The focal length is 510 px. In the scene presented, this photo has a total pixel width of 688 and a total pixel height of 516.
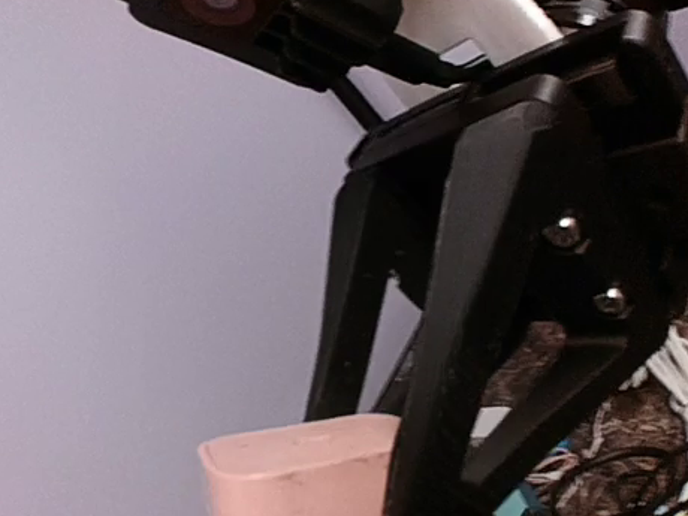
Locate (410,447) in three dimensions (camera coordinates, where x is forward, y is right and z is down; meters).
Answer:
(0.079, 0.011, 0.030)

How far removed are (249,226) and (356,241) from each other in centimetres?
64.8

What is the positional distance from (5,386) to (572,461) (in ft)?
2.023

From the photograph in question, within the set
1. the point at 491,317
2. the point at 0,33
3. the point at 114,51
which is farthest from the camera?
the point at 114,51

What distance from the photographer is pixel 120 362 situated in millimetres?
582

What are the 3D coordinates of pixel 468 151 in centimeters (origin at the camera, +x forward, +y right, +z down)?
(9.4, 2.3, -2.0)

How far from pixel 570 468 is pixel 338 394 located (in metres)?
0.430

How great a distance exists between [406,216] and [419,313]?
798mm

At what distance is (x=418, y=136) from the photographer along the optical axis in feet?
0.391

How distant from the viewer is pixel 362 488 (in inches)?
3.06

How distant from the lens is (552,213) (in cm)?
8.4

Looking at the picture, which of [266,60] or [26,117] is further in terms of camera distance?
[26,117]

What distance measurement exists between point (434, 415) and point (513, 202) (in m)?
0.037

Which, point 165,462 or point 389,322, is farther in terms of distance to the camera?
point 389,322

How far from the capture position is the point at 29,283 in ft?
1.750

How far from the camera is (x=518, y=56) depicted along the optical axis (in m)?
0.106

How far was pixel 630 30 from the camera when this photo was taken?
8.0cm

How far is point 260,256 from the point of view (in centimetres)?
75.3

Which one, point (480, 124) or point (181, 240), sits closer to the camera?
point (480, 124)

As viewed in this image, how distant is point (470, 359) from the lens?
0.080 m

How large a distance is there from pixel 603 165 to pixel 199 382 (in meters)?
0.627

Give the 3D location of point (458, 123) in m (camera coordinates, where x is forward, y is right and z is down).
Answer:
(0.107, 0.025, -0.029)

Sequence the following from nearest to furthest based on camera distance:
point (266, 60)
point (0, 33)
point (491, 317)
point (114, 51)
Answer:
point (491, 317) < point (266, 60) < point (0, 33) < point (114, 51)
